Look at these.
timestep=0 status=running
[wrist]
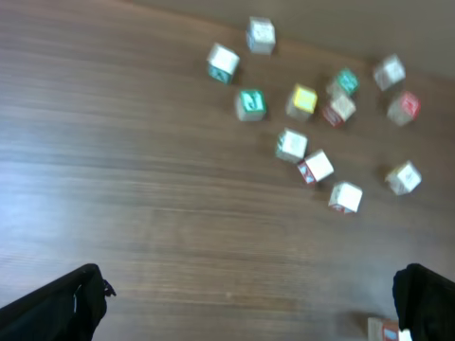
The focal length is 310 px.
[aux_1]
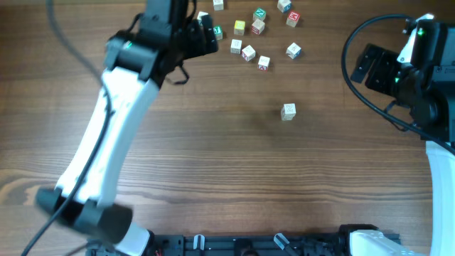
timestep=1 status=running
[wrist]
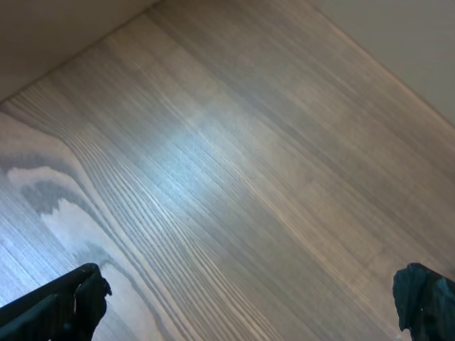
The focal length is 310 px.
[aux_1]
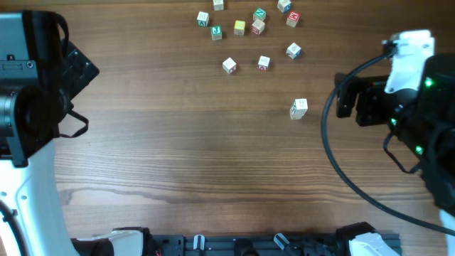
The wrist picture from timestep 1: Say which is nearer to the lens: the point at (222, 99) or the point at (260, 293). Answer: point at (260, 293)
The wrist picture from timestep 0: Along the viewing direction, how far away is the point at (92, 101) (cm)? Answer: 41.0
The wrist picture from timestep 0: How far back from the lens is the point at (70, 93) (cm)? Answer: 40.9
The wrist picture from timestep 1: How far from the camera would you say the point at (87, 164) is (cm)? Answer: 53.9
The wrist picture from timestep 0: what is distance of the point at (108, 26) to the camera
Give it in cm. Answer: 43.9
